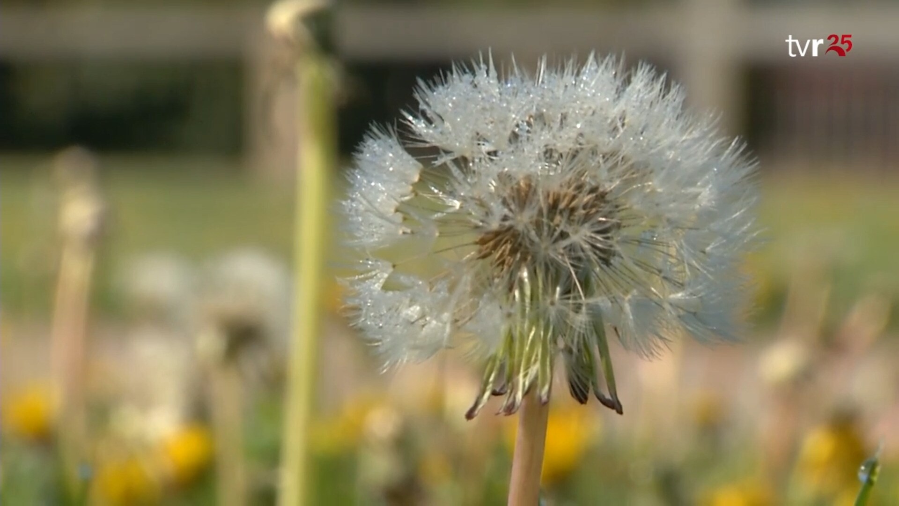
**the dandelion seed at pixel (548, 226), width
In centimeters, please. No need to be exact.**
4 centimeters

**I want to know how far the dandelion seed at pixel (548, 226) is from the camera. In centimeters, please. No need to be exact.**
24 centimeters

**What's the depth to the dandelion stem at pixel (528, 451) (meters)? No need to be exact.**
0.23 meters

